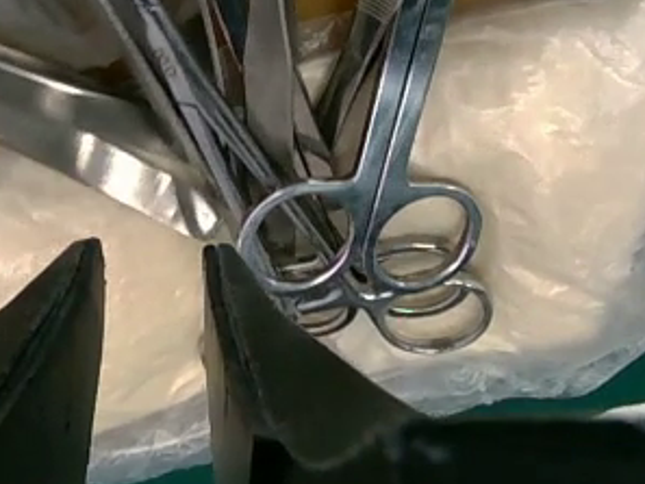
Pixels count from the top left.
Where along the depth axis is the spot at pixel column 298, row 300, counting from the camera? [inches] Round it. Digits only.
8
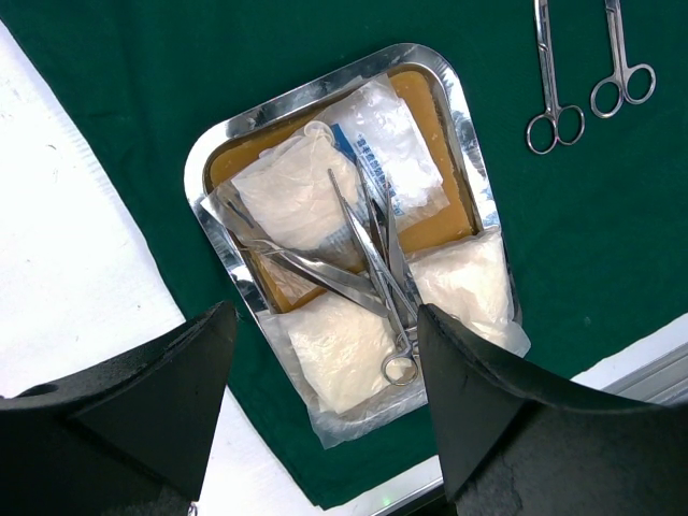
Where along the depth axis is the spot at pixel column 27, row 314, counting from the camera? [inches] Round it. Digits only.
11
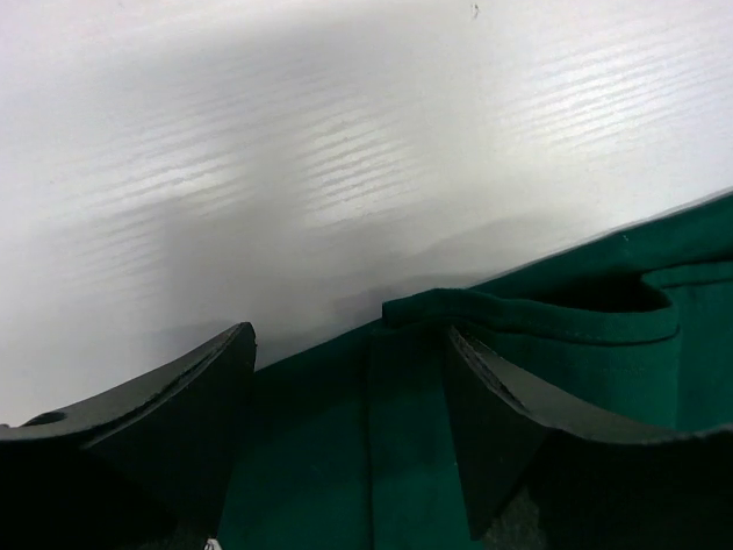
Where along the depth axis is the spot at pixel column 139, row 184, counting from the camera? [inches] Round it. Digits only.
5
